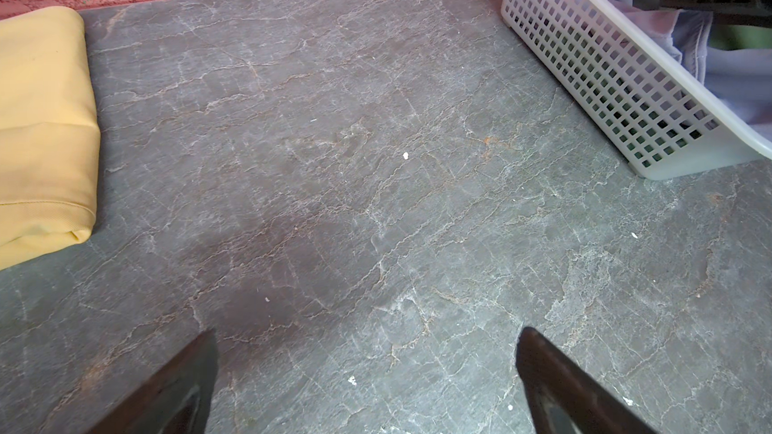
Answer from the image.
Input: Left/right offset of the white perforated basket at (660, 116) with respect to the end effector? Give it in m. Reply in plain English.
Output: Probably 0.272 meters right.
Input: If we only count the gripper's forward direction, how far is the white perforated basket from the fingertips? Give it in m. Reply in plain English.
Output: Around 0.204 meters forward.
